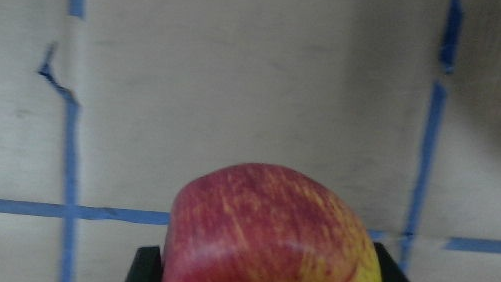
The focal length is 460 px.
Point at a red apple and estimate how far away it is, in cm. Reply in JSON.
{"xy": [269, 258], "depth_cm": 11.3}
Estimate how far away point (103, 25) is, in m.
0.292
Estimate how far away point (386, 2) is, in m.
0.287
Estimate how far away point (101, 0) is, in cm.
28.8
